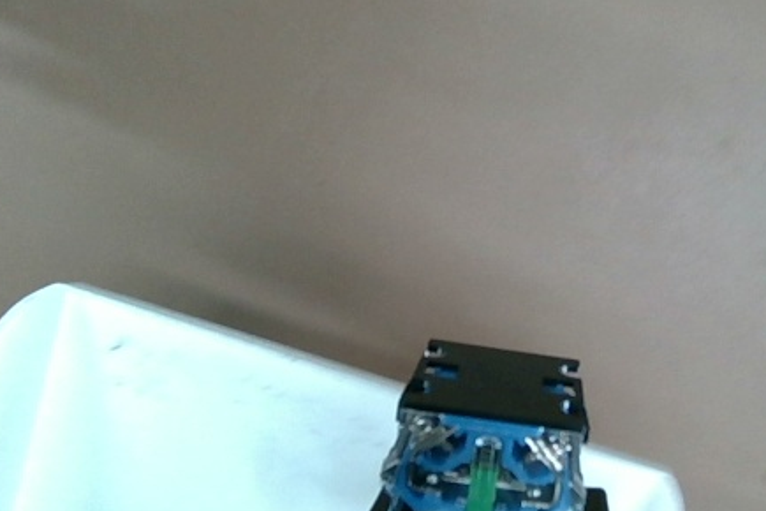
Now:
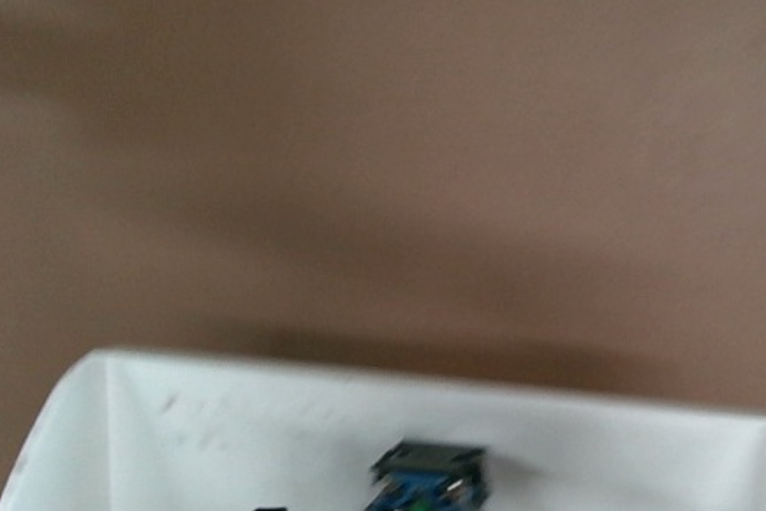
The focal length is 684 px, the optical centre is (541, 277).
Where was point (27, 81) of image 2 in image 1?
[42, 15]
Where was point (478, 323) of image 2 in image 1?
[420, 338]
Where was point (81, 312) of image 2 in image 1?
[35, 245]
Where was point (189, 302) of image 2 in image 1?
[147, 258]
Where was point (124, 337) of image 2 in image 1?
[72, 278]
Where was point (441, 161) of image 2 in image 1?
[421, 182]
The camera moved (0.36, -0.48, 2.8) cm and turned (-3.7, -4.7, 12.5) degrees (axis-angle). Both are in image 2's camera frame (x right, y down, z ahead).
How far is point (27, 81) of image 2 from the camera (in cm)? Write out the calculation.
Same point in image 1: (42, 15)
Lens distortion: small
Without the rotation = (42, 15) rotated by (3.7, 4.7, -12.5) degrees = (67, 86)
Disparity in x = 67 - 27 = 40 px
Pixels from centre = 67 - 541 = -474 px
Depth = (focal length * move right - pixels from centre * move ahead) / disparity = (684 * 0.36 - (-474) * 2.8) / 40 = (246.24 - (-1327.2)) / 40 = 1573.44 / 40 = 39.3 cm
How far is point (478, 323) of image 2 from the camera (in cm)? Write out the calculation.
Same point in image 1: (420, 338)
Lens distortion: small
Without the rotation = (420, 338) rotated by (3.7, 4.7, -12.5) degrees = (488, 312)
Disparity in y = 312 - 323 = -11 px
Pixels from centre = 312 - 277 = 35 px
Depth = (focal length * move down - pixels from centre * move ahead) / disparity = (684 * (-0.48) - 35 * 2.8) / (-11) = (-328.32 - 98) / (-11) = -426.32 / (-11) = 38.8 cm
